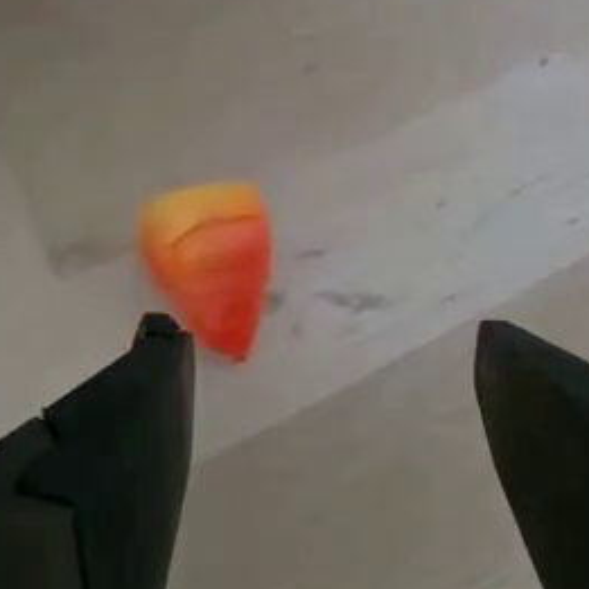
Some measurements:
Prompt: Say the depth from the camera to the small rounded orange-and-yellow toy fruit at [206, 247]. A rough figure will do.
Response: approx. 5in

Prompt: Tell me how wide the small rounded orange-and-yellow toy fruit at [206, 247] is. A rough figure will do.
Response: approx. 1in

